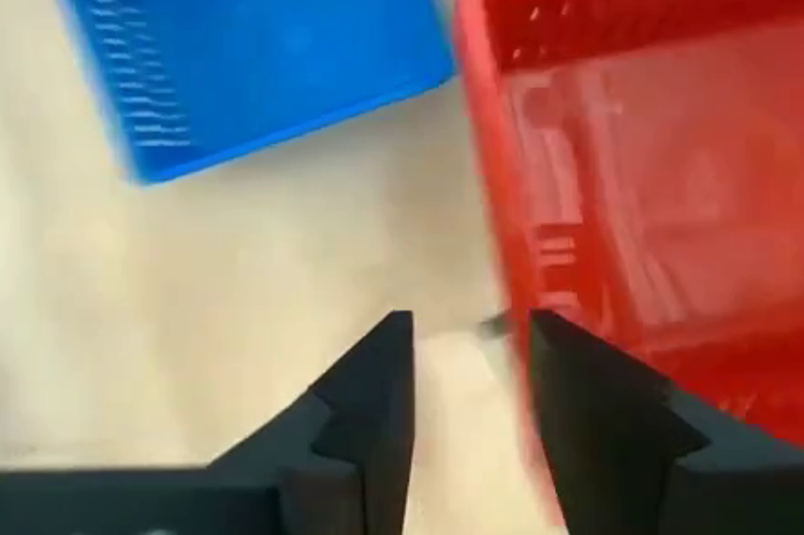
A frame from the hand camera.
1. Specify the displacement of the fingertips to the blue basket at x=260, y=19, resolved along the gripper's left-right, up-down and forward-back axes. [inches]
left: 3.9, up: 2.2, forward: 9.7
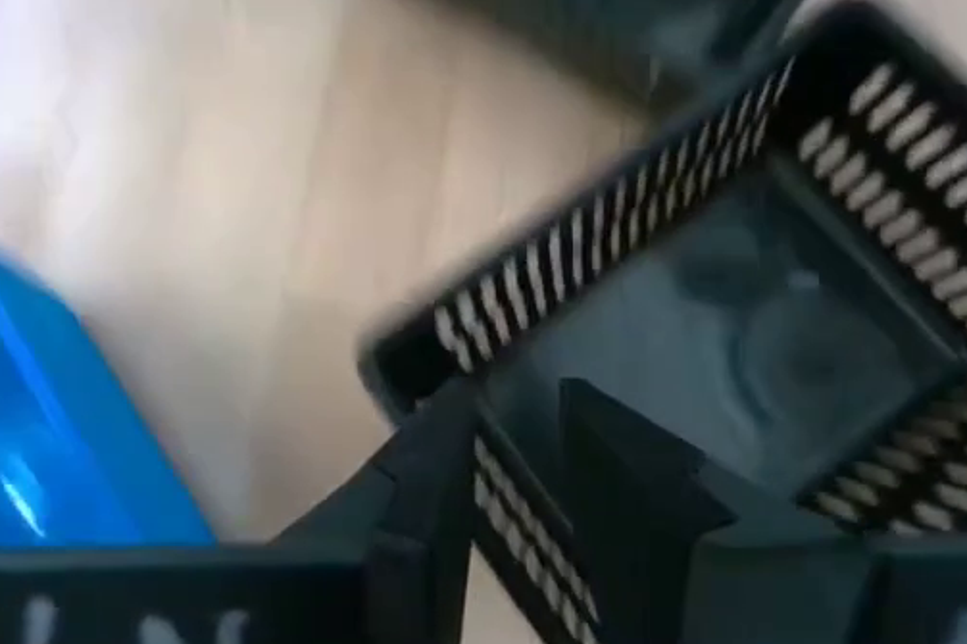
2. Specify the displacement of the fingertips to the blue basket at x=10, y=460, resolved along the gripper's left-right, up-down and forward-back axes. [inches]
left: 6.2, down: 2.4, forward: 2.9
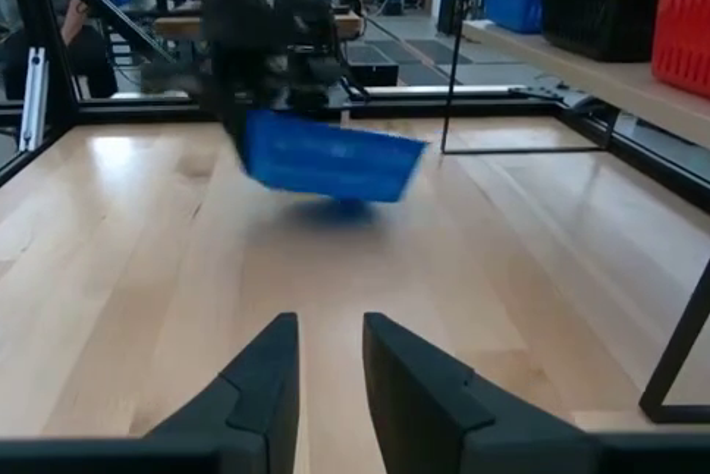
3. Specify the displacement of the fingertips to the red basket at x=709, y=24, resolved along the gripper's left-right, up-down and forward-back axes. [inches]
right: 7.6, up: 3.2, forward: 6.3
